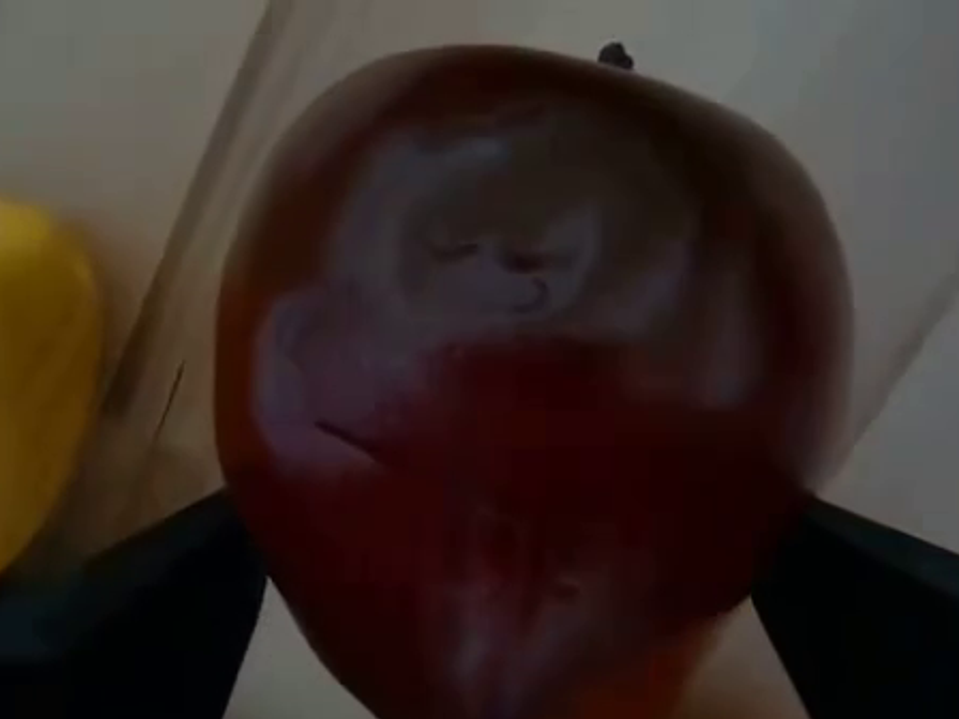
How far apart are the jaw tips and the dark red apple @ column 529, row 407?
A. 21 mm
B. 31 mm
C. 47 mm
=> C
